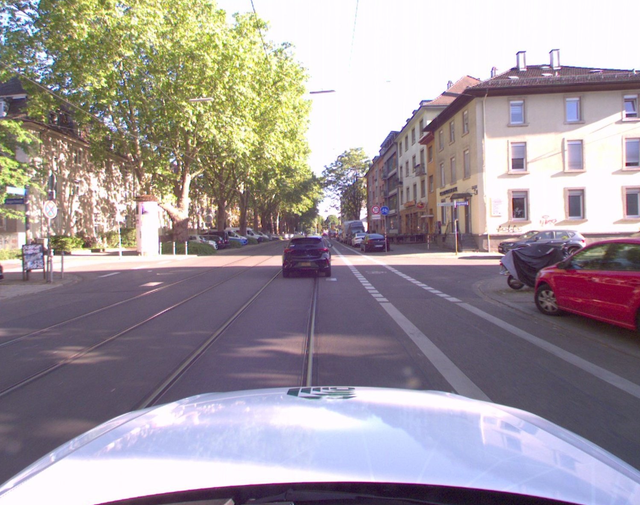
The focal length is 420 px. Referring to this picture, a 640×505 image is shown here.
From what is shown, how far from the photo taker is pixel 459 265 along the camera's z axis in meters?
18.7

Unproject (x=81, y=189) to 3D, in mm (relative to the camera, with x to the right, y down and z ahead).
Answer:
(-22610, -5971, 38744)

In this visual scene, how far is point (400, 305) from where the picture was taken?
8761 millimetres

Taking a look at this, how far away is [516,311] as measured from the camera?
8.29m

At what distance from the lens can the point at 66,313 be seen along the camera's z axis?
8.50 m

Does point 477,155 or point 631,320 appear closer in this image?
point 631,320

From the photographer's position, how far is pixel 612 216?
25079 millimetres

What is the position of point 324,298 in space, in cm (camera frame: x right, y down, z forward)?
(10, 104, 980)

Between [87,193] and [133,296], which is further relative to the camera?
[87,193]

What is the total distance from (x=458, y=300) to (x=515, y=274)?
2196 mm

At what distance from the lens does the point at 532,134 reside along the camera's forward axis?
25.2 meters

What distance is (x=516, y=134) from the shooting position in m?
25.3

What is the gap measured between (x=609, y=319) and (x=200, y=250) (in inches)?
1105

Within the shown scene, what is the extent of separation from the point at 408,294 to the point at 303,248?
4.61m

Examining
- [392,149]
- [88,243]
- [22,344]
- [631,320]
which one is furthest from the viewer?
[392,149]

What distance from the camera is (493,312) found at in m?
8.10

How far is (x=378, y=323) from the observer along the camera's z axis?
7060 mm

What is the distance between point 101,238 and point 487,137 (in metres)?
33.8

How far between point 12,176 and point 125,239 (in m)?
18.3

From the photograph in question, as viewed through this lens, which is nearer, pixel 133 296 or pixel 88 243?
pixel 133 296

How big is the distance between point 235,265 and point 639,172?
24.2 m

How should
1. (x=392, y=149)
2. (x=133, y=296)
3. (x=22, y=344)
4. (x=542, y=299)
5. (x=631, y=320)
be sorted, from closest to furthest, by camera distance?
(x=631, y=320), (x=22, y=344), (x=542, y=299), (x=133, y=296), (x=392, y=149)

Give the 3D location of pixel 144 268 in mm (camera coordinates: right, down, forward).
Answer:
(-8369, 711, 19768)
